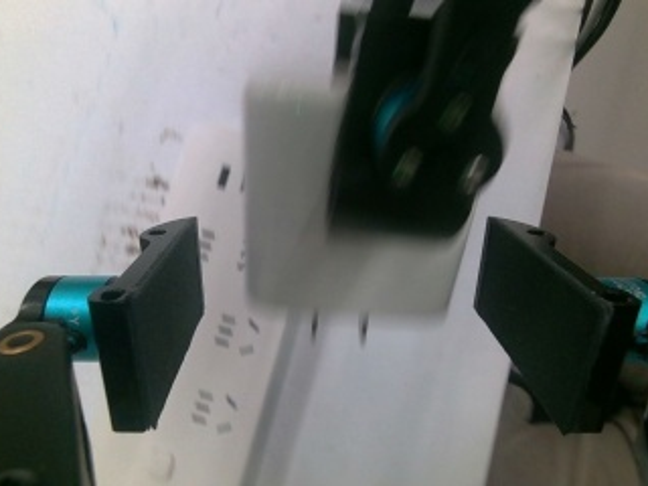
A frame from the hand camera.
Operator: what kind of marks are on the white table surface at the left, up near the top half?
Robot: dark smudges and scuffs
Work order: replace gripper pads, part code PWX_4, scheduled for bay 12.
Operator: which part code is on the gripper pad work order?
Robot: The part code is PWX_4.
Operator: Work out how far the power strip at column 217, row 373 is from the camera's viewpoint. Answer in a sentence.
Robot: The camera is 23.3 centimeters from the power strip at column 217, row 373.
Operator: Depth of the spot at column 608, row 363 from the viewer? Tell me briefly.
Robot: Around 7.4 centimeters.
Operator: Out of the spot at column 450, row 345 and the spot at column 183, row 456, which is closer in? Answer in a sentence.
Robot: The spot at column 183, row 456 is in front.
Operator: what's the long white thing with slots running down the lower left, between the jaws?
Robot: a power strip
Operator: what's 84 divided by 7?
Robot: 12
Operator: how far away is the spot at column 250, row 367 from the camera in this shot
Tell me briefly.
Robot: 23.4 centimeters.
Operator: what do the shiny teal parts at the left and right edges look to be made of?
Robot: anodized metal
